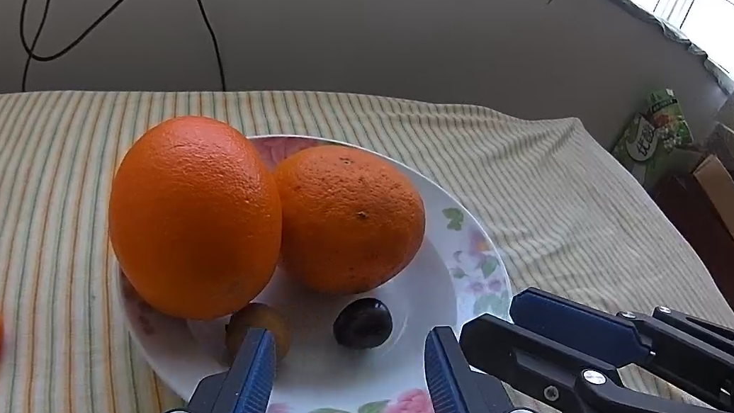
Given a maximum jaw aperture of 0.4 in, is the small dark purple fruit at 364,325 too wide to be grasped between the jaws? yes
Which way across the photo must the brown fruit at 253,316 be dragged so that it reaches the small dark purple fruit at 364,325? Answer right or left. right
